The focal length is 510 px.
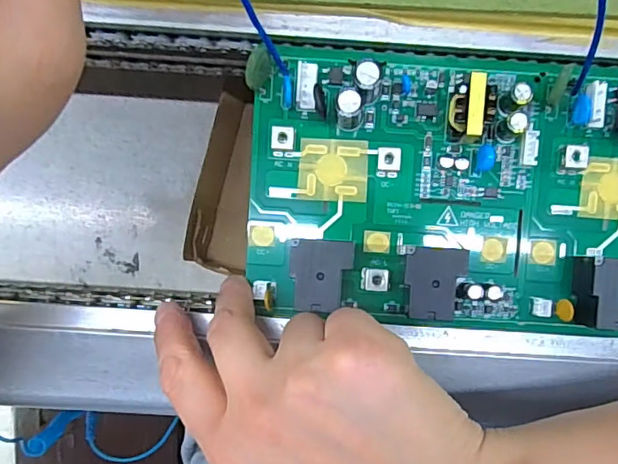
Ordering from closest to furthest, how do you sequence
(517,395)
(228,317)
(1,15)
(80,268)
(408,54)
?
(1,15), (228,317), (517,395), (408,54), (80,268)

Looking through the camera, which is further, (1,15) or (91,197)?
(91,197)

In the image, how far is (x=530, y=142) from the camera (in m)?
0.229

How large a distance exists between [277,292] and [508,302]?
10.8 centimetres

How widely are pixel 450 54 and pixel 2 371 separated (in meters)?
0.246

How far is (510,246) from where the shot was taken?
23.3 cm

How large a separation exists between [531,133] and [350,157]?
3.21 inches

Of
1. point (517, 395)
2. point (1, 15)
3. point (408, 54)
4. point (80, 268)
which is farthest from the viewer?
point (80, 268)

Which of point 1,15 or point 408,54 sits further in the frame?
point 408,54

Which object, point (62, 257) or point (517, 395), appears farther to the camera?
point (62, 257)

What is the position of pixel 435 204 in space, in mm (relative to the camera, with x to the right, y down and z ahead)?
(60, -11, 236)

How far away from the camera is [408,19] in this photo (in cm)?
23.0

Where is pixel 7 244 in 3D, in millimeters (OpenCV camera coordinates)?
(-199, 11, 356)

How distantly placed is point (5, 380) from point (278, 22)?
199 millimetres

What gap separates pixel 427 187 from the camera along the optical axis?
23.6cm

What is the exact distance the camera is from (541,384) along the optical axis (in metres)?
0.216

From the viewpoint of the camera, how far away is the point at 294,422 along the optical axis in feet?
0.502

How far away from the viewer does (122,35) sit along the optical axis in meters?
0.252

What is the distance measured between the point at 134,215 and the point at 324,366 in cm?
23.4

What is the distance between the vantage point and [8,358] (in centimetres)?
22.9

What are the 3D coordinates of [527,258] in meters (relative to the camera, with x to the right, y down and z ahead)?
(0.103, 0.013, 0.233)

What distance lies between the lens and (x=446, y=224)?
0.235 m

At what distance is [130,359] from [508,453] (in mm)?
165
